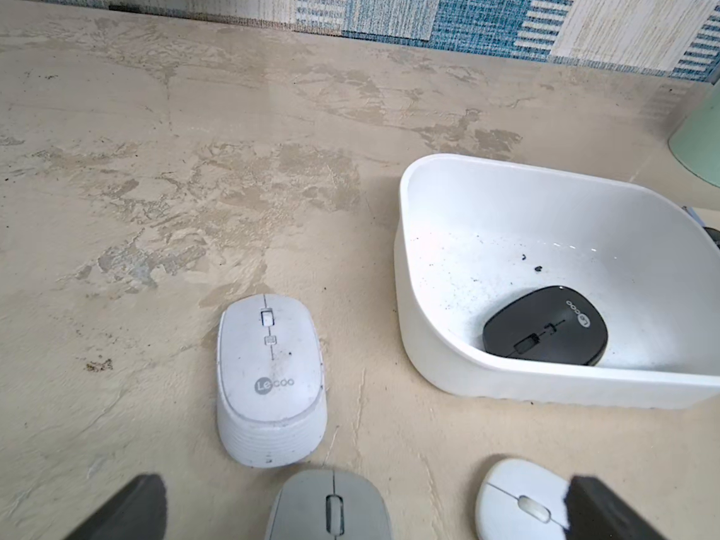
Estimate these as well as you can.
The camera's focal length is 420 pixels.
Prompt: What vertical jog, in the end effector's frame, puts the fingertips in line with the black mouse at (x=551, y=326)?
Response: Down 7.3 centimetres

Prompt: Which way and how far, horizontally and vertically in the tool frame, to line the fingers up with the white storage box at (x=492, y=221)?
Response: Right 10.0 centimetres, down 4.5 centimetres

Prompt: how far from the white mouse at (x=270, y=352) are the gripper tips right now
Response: 14.4 centimetres

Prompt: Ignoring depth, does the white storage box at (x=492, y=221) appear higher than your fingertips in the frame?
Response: Yes

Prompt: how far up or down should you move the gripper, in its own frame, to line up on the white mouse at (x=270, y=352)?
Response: Down 5.9 centimetres

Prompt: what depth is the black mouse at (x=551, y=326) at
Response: 27.3 centimetres

